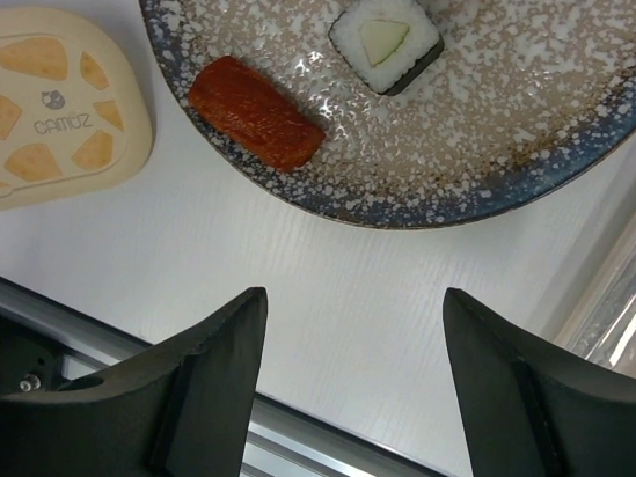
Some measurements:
Centering the tool tip on the sushi roll calls for a sideways translation of 15 mm to the right.
The forward distance from the fingertips along the gripper's axis to the sushi roll is 120 mm.
The speckled plate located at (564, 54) is positioned to the gripper's right.
